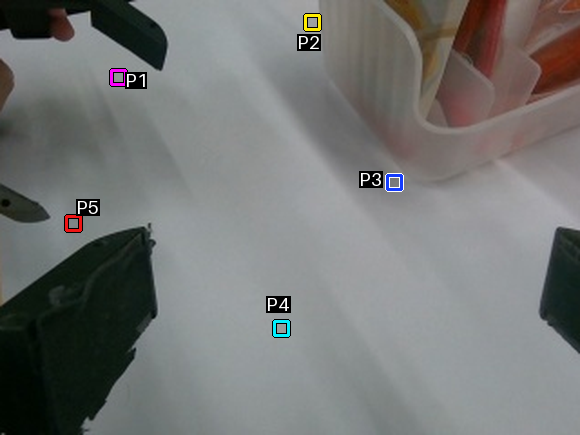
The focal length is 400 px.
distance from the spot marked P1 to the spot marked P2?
approx 15.8 centimeters
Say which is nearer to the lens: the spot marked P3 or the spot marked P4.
The spot marked P4 is the nearer one.
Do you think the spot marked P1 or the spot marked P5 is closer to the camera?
That's the spot marked P5.
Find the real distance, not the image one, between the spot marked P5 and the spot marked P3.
approx 18.4 centimeters
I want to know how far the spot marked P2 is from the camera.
Depth: 32.3 centimeters.
